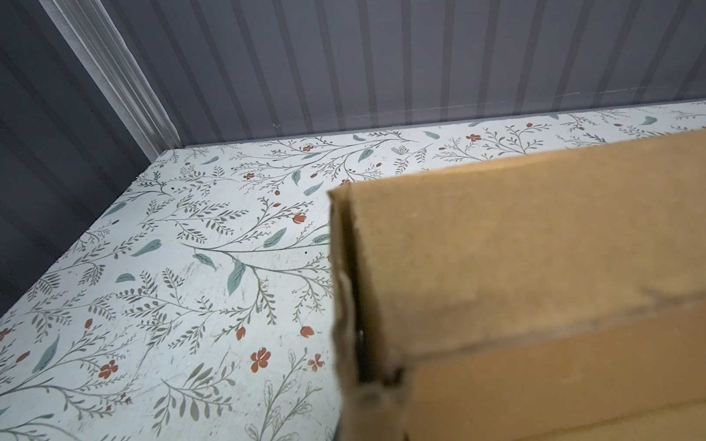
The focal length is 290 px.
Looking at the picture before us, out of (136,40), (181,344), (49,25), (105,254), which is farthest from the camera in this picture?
(136,40)

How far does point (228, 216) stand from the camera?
362 mm

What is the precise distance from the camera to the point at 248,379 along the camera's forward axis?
219mm

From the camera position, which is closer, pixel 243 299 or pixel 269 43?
pixel 243 299

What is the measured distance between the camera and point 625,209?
5.8 centimetres

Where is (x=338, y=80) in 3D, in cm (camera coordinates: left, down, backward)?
(2.0, -20.1, -45.8)

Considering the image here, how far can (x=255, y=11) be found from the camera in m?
0.41

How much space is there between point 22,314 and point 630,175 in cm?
46.9

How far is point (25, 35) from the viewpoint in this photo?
15.00 inches

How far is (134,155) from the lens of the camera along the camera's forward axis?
0.51m

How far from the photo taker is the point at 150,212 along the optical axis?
1.287ft

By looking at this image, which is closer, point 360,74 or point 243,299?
point 243,299

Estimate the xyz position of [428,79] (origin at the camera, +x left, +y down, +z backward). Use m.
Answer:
(-0.115, -0.199, -0.440)

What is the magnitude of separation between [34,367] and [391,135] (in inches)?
17.28

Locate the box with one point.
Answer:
(560, 239)

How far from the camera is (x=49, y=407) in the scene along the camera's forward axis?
0.758 feet

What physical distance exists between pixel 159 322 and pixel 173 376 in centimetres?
5.9

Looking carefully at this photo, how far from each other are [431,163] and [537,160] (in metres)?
0.30
